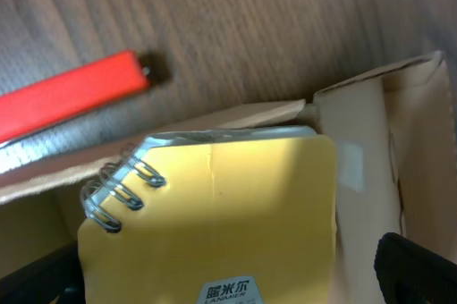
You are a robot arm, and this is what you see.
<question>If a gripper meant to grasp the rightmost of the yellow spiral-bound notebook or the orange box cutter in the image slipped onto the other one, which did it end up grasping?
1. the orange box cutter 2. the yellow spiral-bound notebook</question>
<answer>1.</answer>
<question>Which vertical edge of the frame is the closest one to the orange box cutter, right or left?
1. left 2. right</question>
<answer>1.</answer>
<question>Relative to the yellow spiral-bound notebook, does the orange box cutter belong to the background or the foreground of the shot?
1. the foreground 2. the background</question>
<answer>2.</answer>
